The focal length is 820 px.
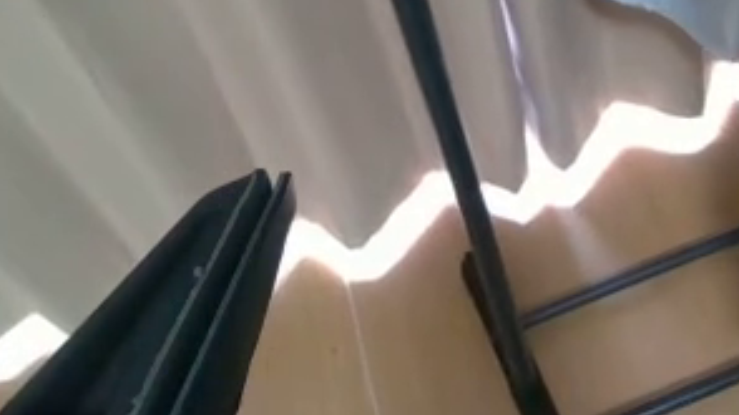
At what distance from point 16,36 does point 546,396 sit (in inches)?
21.63

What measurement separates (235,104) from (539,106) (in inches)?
11.61

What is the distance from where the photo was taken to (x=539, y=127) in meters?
0.847

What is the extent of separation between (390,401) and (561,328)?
0.198m

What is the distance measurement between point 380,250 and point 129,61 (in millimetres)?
355

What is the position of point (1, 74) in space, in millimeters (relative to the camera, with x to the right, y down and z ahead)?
(-288, -106, 720)

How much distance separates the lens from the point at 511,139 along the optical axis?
85.4cm

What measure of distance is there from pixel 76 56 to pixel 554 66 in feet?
1.372

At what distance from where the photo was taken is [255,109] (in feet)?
2.555

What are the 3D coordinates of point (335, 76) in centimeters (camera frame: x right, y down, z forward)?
(-2.7, -12.3, 78.7)

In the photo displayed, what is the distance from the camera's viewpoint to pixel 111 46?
722 mm

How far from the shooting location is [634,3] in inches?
27.61

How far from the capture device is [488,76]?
0.792 m

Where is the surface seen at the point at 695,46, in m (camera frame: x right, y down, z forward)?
(0.350, -0.175, 0.834)

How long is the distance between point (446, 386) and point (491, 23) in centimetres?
37.6

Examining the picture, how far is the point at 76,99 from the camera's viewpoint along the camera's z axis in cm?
75.0

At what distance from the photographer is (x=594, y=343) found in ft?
2.738

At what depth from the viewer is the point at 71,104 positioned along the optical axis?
2.470 ft
